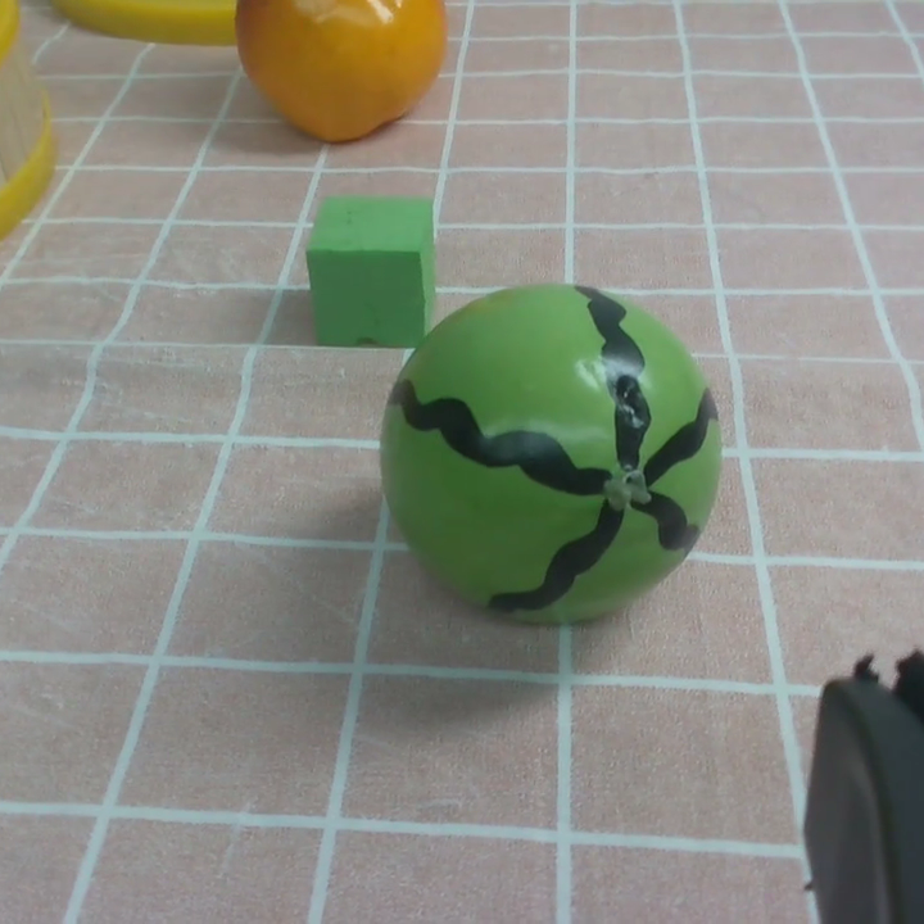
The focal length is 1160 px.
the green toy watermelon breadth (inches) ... 2.8
